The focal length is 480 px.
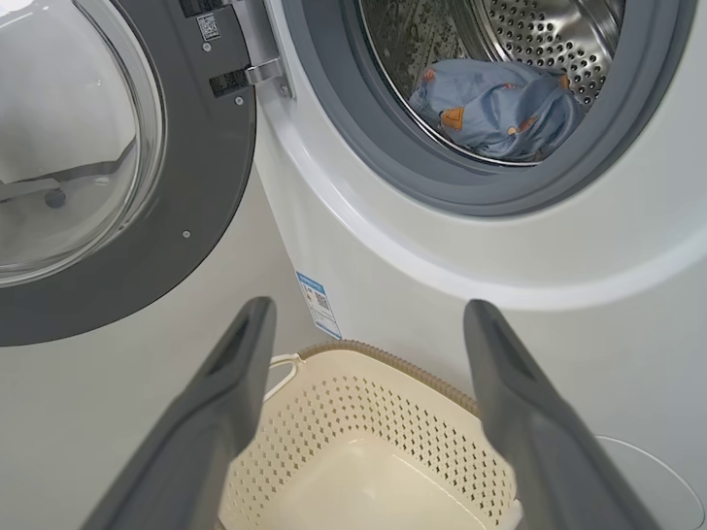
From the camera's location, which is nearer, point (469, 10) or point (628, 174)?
point (628, 174)

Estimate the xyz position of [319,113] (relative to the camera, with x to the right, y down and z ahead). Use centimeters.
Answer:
(-3.2, -14.8, 45.2)

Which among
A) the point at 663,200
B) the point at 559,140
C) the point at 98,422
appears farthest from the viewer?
the point at 98,422

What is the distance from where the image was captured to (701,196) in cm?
24.4

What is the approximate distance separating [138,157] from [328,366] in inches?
11.45

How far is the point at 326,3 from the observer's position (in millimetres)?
404

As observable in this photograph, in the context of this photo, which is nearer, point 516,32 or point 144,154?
point 144,154

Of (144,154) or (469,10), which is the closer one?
(144,154)

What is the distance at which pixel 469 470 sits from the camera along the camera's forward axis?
17.47 inches

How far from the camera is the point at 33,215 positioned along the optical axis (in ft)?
1.374

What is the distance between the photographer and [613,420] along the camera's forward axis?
1.181 feet

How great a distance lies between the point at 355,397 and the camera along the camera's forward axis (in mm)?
547

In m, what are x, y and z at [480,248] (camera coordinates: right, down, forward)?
(0.106, -0.014, 0.397)

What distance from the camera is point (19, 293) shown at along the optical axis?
0.453m

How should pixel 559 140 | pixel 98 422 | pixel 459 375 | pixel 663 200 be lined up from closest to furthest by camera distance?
pixel 663 200, pixel 559 140, pixel 459 375, pixel 98 422

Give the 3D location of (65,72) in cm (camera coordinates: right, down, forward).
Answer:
(-23.5, -15.7, 37.4)

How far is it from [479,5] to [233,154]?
363 mm

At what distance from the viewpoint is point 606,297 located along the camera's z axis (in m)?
0.310

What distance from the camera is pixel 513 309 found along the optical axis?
0.377 meters

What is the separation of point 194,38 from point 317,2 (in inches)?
4.64

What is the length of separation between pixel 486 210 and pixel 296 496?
1.235 feet

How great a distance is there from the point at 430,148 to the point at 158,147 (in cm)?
25.3

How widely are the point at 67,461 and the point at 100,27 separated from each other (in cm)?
55.0
